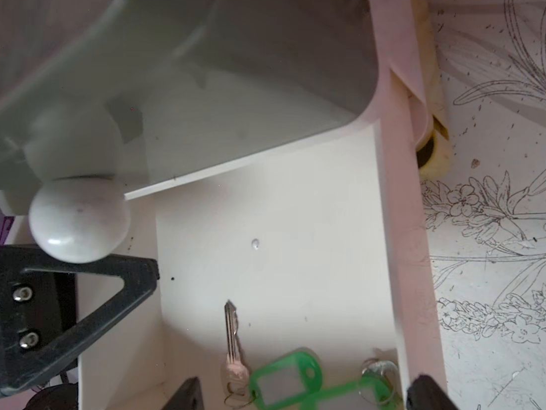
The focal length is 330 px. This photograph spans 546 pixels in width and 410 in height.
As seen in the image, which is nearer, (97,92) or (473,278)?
(97,92)

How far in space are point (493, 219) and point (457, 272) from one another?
46 millimetres

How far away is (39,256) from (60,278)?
0.059 ft

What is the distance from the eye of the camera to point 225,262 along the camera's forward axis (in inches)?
8.51

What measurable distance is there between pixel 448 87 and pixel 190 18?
0.231 m

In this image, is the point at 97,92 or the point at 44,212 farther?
the point at 44,212

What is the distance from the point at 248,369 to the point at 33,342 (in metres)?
0.112

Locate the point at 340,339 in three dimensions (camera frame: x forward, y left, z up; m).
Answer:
(0.178, -0.037, -0.068)

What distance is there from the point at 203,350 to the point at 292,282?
0.086 metres

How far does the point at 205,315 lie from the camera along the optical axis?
229 millimetres

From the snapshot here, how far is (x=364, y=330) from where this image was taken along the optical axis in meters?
0.171

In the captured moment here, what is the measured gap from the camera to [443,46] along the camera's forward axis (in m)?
0.226

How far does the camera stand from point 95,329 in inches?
6.13

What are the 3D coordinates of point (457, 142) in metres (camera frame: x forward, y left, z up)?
(0.229, -0.134, 0.042)

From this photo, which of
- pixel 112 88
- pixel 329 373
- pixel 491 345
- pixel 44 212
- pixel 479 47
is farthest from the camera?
pixel 491 345

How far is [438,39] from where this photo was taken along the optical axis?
0.744ft

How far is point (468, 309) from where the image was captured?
243 millimetres

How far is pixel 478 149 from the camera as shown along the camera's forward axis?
0.731 ft

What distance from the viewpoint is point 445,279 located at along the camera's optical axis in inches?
9.83

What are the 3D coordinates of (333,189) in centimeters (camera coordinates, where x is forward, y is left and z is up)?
(17.1, -3.2, 0.8)

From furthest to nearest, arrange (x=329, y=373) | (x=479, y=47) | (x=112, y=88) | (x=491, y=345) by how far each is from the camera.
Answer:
(x=491, y=345) → (x=479, y=47) → (x=329, y=373) → (x=112, y=88)

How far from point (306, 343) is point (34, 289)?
134 millimetres
